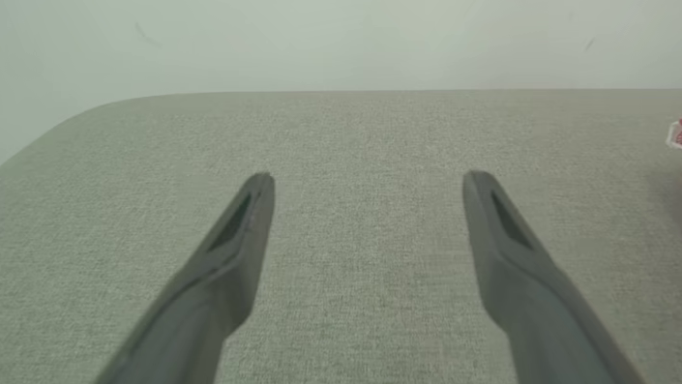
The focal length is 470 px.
Which is closer to the camera if you compare point (418, 315) and point (74, 85)? -> Point (418, 315).
Can you tell how far point (304, 250) is from the camera? -> 26.9 cm.
Point (321, 235) or point (238, 132), farther from camera? -> Point (238, 132).
